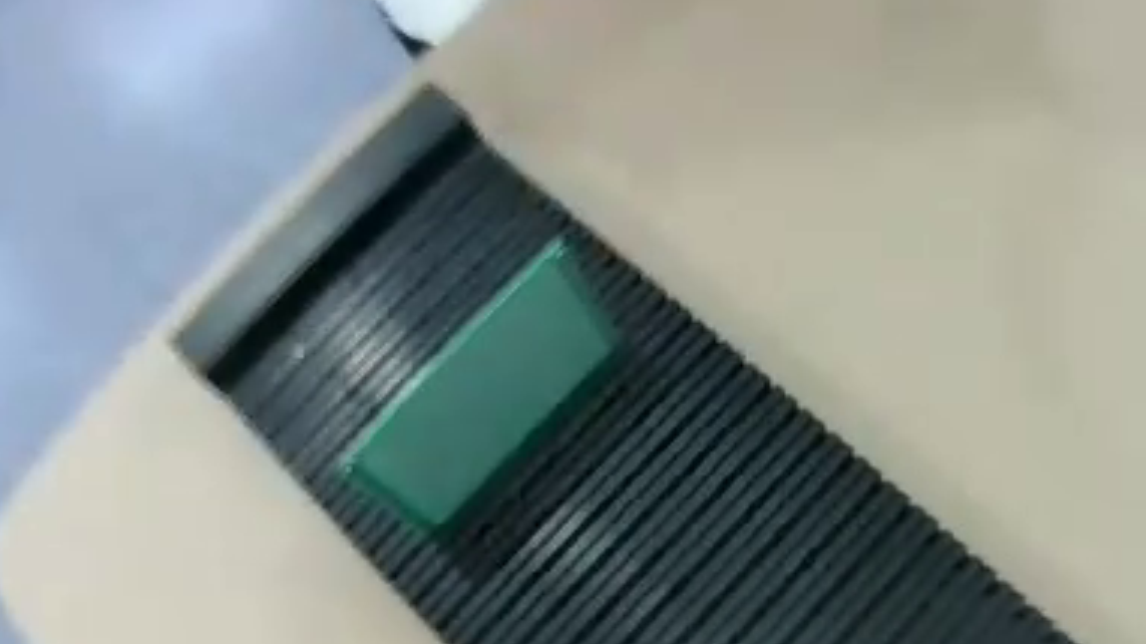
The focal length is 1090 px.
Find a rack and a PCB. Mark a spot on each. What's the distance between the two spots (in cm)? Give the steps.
Rack: pixel (720, 636), depth ≈ 43.2 cm
PCB: pixel (482, 380), depth ≈ 42.9 cm
Gap in the image plane ≈ 13.9 cm
Depth gap = 43.2 − 42.9 = 0.3 cm
Distance = √(gap in the image plane² + depth gap²) = √(13.9² + 0.3²) = 13.9 cm
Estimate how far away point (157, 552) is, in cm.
48.3
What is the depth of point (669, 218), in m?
0.514
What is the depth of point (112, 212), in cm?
160.6
